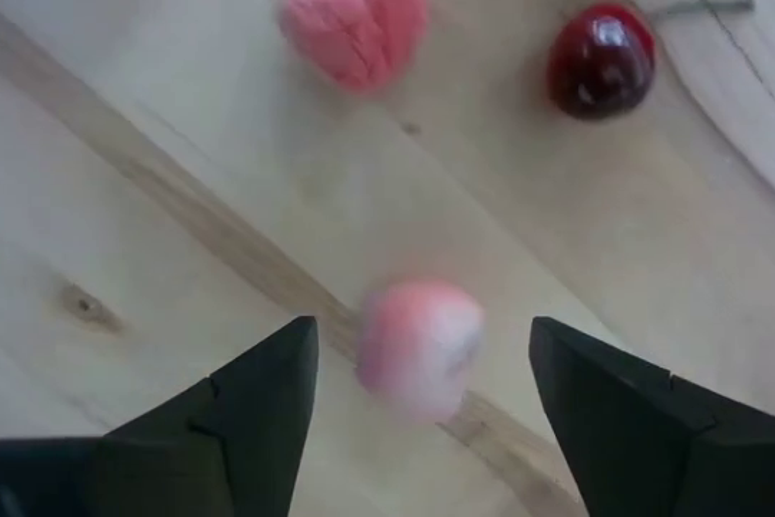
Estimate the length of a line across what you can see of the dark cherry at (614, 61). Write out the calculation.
Actual span: about 2.3 cm
Edge pixels: (547, 61), (655, 61)
Span in pixels = 655 - 547 = 108 px
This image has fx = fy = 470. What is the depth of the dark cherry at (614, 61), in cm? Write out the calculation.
Distance from the camera = focal length * actual span / span in pixels = 470 * 2.3 / 108 = 10.0 cm
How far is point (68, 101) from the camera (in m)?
0.116
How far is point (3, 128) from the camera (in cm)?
11.7
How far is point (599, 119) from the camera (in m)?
0.109
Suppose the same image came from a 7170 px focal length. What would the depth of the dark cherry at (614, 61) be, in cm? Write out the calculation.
Distance from the camera = focal length * actual span / span in pixels = 7170 * 2.3 / 108 = 152.7 cm
